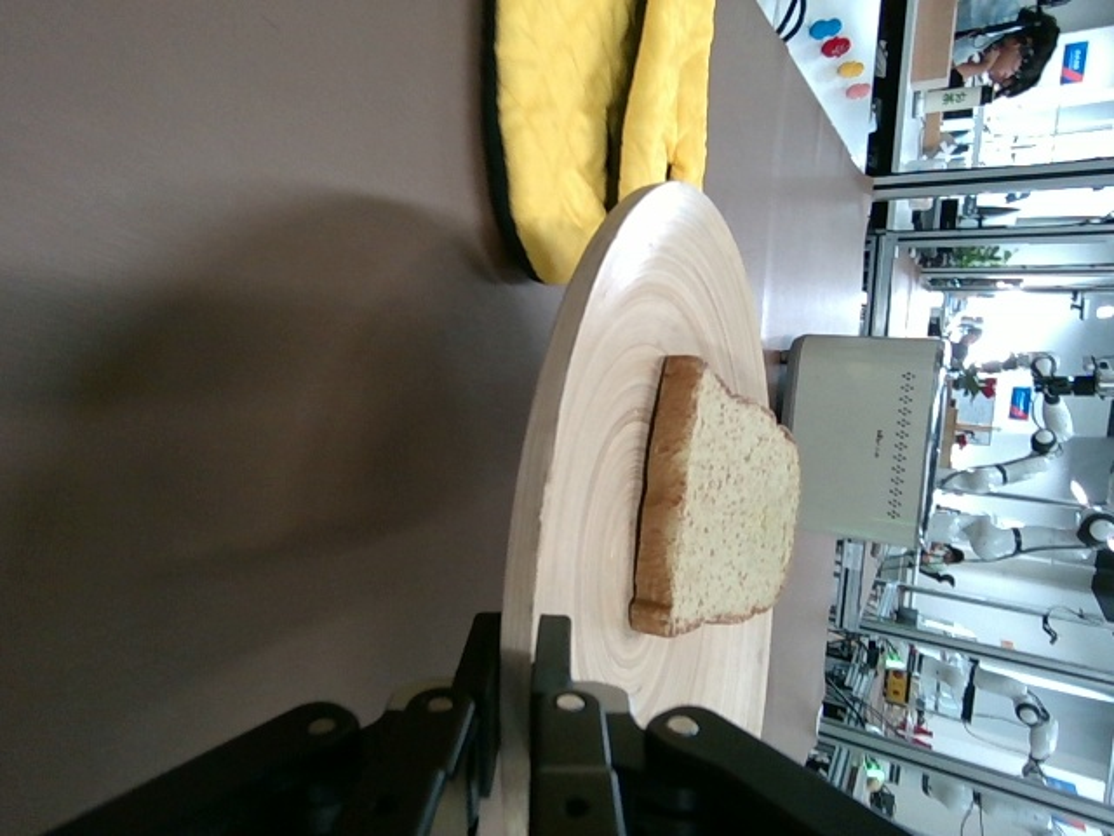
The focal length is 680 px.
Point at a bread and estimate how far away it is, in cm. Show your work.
Position in the image: (721, 497)
Endpoints: (706, 622), (733, 395)
Apparent size = √((733 - 706)² + (622 - 395)²) = 229 px
True size ≈ 10.1 cm
Depth = focal length × true size / apparent size = 680 × 10.1 / 229 = 30.0 cm
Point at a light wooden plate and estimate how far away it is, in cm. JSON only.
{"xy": [658, 288], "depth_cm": 26.2}
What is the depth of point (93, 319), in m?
0.170
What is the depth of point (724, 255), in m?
0.302
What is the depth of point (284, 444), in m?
0.224
